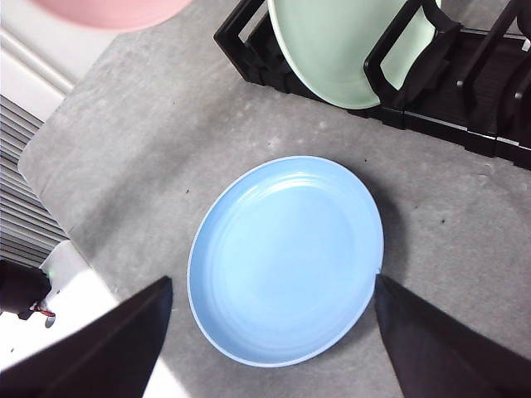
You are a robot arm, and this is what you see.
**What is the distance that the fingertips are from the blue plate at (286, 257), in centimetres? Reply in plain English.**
Looks like 23.6cm.

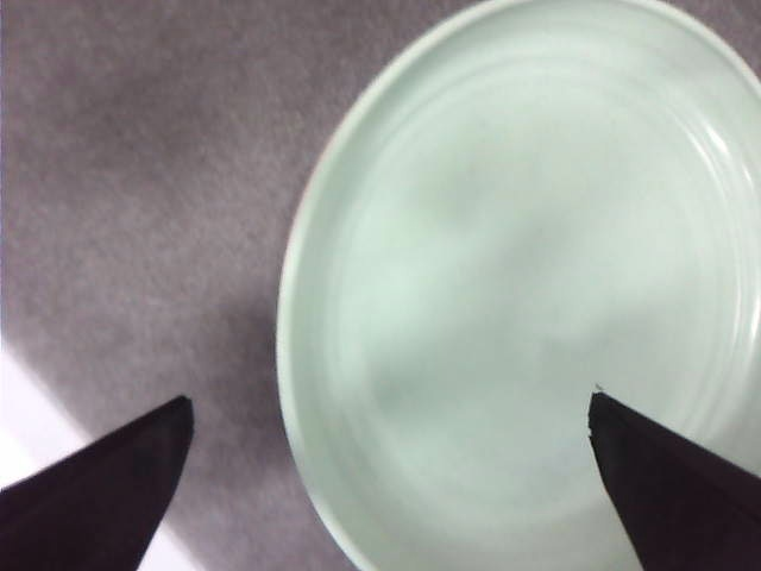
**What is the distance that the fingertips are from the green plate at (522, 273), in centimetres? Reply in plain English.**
Looks like 9.8cm.

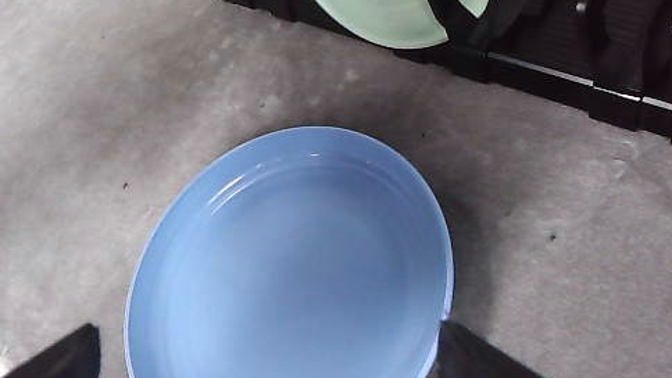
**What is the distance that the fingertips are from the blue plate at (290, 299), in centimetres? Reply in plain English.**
Looks like 23.6cm.

